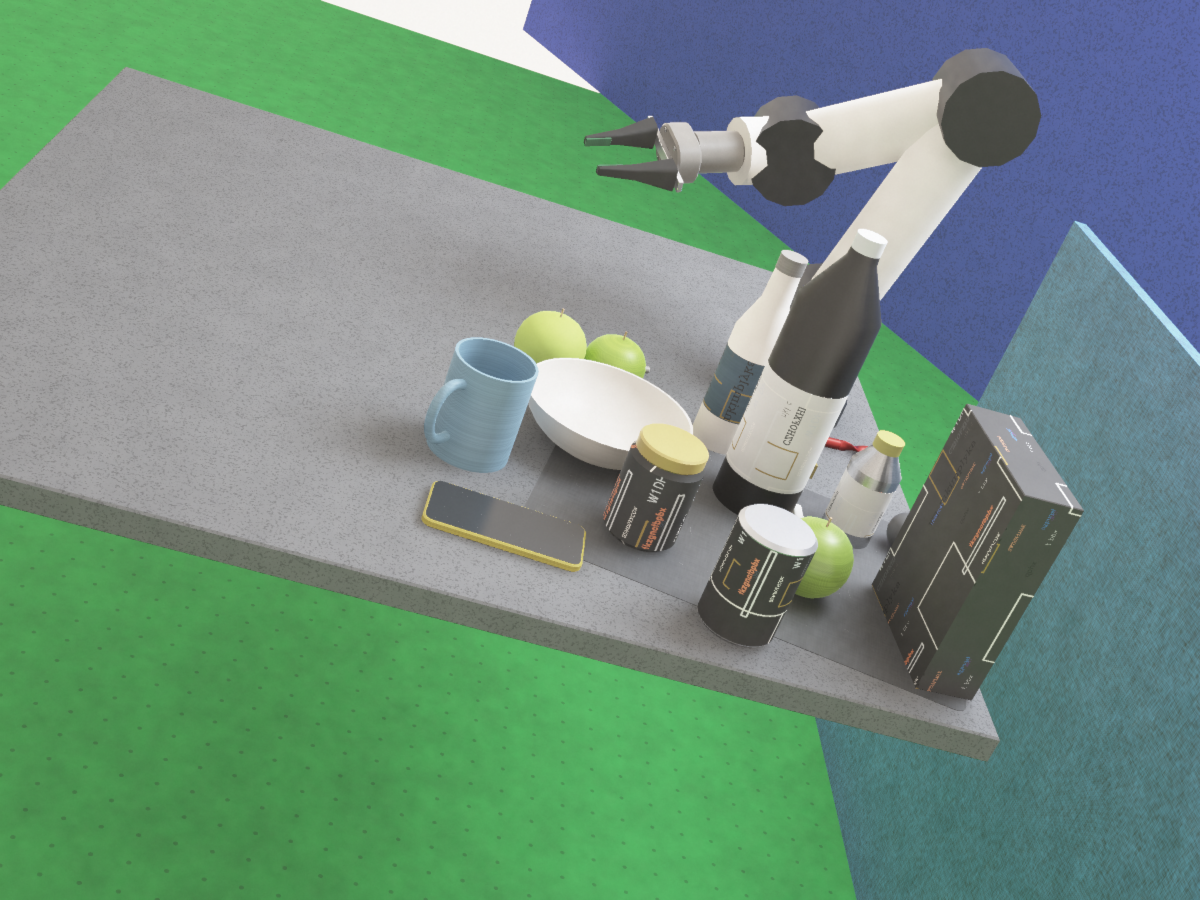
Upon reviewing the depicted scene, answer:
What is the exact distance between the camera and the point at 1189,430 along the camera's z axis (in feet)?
5.589

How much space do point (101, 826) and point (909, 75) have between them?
3.425m

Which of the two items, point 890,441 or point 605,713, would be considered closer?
point 890,441

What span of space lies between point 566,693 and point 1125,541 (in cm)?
99.7

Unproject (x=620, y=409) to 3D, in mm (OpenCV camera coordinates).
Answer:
(22, -44, 1559)

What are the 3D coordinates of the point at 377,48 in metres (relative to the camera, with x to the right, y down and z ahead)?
(-0.807, -1.457, 5.229)

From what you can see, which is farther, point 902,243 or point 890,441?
point 902,243

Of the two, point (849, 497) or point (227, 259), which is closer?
point (849, 497)

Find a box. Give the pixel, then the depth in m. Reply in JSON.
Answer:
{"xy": [973, 551], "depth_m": 1.272}

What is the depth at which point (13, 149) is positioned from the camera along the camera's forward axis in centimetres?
349.4

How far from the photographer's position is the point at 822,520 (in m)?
1.375

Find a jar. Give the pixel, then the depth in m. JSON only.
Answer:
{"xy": [656, 487], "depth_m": 1.319}

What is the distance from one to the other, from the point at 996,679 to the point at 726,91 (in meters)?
3.502

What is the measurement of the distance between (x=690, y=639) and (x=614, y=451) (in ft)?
0.755

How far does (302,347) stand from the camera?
1.478 m

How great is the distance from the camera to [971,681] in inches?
51.78

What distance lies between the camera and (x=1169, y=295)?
371.0 cm

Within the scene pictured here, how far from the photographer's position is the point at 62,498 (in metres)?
1.148

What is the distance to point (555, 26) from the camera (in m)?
5.977
